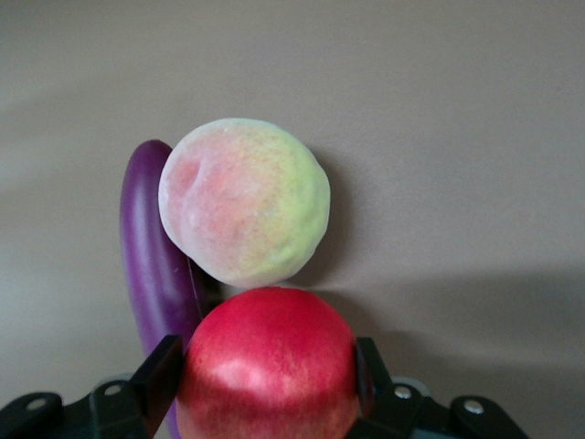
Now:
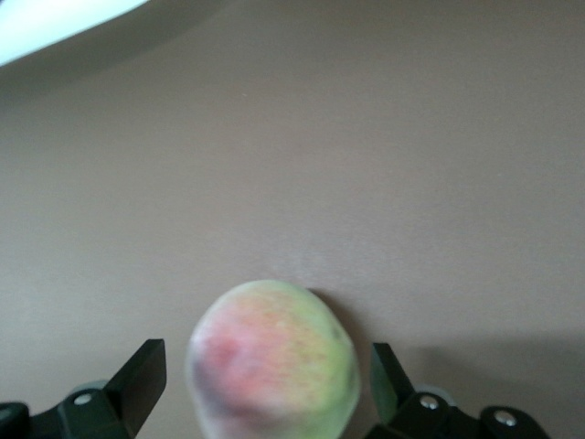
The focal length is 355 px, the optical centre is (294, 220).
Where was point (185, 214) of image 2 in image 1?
[153, 109]
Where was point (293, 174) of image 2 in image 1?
[262, 56]
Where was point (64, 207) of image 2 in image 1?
[26, 113]
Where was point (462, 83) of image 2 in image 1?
out of view
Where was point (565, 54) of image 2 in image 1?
out of view
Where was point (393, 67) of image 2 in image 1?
out of view
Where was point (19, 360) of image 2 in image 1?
[3, 268]
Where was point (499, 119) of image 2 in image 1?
out of view
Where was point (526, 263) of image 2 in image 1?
[494, 126]
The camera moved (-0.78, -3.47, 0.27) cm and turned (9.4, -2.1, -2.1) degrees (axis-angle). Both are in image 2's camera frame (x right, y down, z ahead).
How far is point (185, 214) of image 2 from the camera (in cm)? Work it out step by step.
In image 1: (153, 109)
Lens distortion: small
Without the rotation = (153, 109) rotated by (-9.4, 2.1, 2.1) degrees = (176, 167)
Shift in y = 167 - 214 = -47 px
Pixels from centre = 167 - 220 = -53 px
Depth = (focal length * move down - pixels from centre * move ahead) / shift = (355 * (-3.47) - (-53) * 0.27) / (-47) = (-1231.85 - (-14.31)) / (-47) = -1217.54 / (-47) = 25.9 cm
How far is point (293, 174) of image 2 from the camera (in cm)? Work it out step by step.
In image 1: (262, 56)
Lens distortion: small
Without the rotation = (262, 56) rotated by (-9.4, 2.1, 2.1) degrees = (281, 122)
Shift in y = 122 - 174 = -52 px
Pixels from centre = 122 - 220 = -98 px
Depth = (focal length * move down - pixels from centre * move ahead) / shift = (355 * (-3.47) - (-98) * 0.27) / (-52) = (-1231.85 - (-26.46)) / (-52) = -1205.39 / (-52) = 23.2 cm
